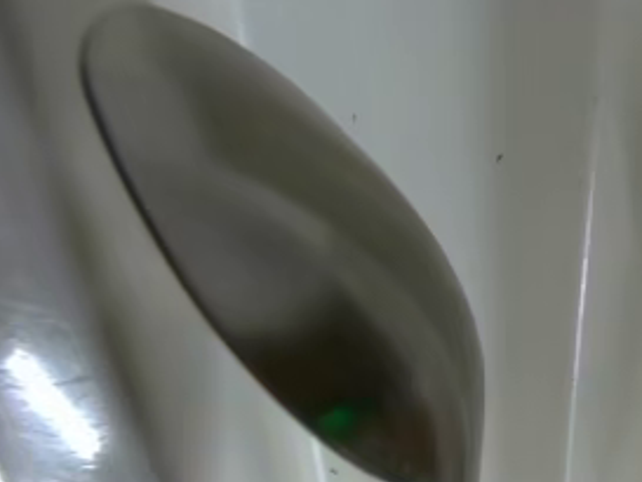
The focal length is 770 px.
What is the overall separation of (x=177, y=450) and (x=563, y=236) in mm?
82

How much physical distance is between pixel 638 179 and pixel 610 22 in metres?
0.026

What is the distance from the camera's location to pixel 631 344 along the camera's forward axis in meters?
0.134

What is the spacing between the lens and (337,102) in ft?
0.377

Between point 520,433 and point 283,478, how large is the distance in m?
0.048

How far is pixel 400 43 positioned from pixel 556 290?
5.1 centimetres

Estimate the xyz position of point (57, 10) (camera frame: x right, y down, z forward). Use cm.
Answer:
(-3.4, -3.0, 11.2)

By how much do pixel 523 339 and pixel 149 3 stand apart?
0.080 meters

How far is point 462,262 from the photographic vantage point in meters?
0.127

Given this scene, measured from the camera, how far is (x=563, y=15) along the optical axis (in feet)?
0.348

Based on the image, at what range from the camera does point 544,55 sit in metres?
0.109

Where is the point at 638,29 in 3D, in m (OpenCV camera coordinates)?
(0.046, -0.031, 0.107)

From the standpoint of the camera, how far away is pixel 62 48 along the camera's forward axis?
0.115 meters

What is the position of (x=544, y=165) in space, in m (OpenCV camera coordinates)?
(0.035, -0.012, 0.118)

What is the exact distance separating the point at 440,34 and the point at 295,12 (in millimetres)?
20

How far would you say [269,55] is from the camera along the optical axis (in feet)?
0.368

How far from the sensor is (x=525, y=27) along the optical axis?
10.7 centimetres

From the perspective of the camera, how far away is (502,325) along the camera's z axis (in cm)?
13.3
